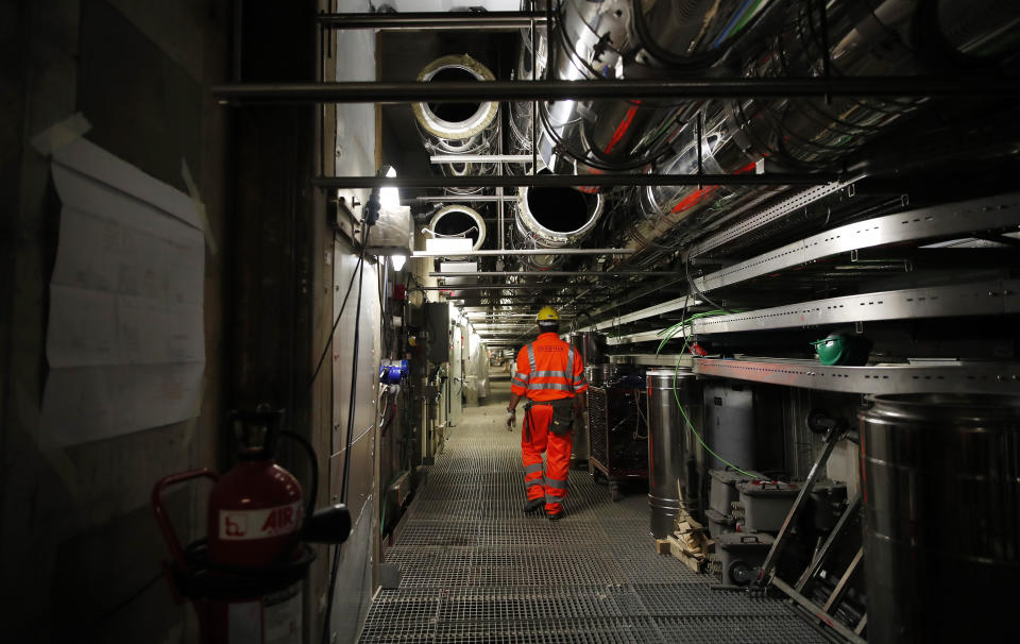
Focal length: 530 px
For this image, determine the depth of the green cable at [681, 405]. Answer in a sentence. From the viewpoint of this photo, the green cable at [681, 405] is 4.10 metres away.
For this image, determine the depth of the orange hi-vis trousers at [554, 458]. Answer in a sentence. From the viewpoint of this photo, the orange hi-vis trousers at [554, 458] is 4.52 metres away.
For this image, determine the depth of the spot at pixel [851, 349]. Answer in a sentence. From the viewpoint of this photo, the spot at pixel [851, 349] is 2.51 metres away.
